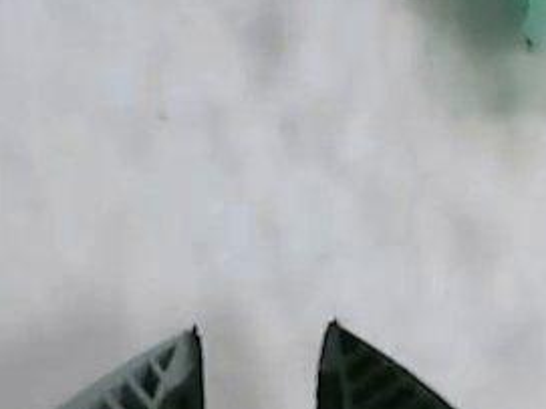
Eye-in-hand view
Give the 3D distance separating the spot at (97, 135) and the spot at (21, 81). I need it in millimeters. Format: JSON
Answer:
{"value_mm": 23}
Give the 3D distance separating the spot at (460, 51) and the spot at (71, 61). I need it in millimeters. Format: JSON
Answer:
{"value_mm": 87}
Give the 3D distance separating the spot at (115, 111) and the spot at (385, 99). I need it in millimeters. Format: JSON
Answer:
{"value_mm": 60}
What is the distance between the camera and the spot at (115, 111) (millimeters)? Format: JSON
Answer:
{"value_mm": 203}
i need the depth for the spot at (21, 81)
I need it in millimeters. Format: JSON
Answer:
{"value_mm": 206}
